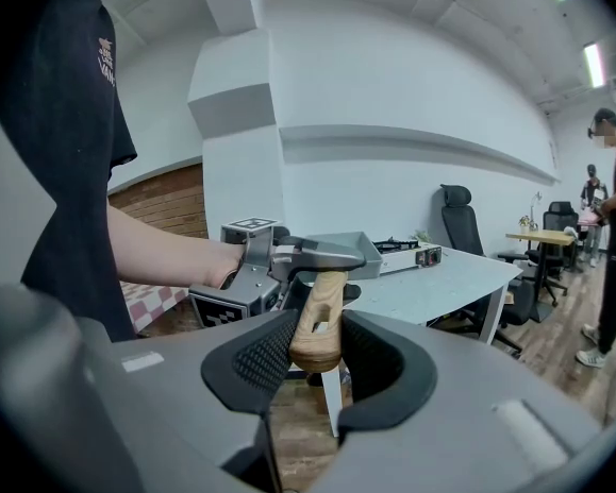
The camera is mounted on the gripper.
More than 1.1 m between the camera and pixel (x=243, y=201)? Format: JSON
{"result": false}
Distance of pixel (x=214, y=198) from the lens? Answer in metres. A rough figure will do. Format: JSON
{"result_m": 0.72}
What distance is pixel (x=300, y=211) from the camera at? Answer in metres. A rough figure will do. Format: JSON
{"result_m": 0.91}
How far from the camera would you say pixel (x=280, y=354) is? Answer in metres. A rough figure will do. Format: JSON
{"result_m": 0.09}
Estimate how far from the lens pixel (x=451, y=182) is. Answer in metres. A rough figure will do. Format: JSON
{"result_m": 0.90}
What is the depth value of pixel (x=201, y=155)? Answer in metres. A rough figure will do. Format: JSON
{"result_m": 0.73}
